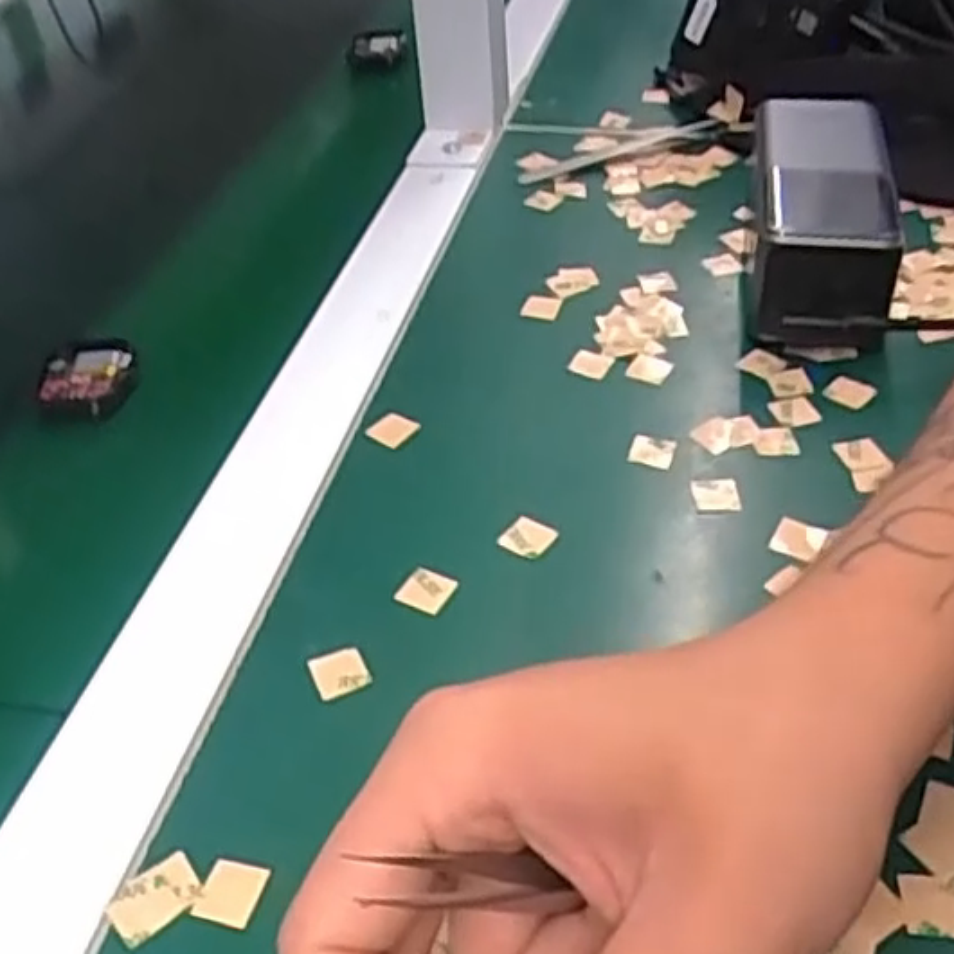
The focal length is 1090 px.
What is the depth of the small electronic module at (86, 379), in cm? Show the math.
Edge pixels: (39, 378), (137, 378)
Physical size ≈ 4.0 cm
Size in the image = 137 − 39 = 98 px
Depth = focal length × physical size ÷ size in the image = 1090 × 4.0 ÷ 98 = 44.5 cm
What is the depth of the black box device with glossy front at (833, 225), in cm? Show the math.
Edge pixels: (831, 99), (816, 348)
Physical size ≈ 10.5 cm
Size in the image = √((831 − 816)² + (348 − 99)²) = 249 px
Depth = focal length × physical size ÷ size in the image = 1090 × 10.5 ÷ 249 = 46.0 cm
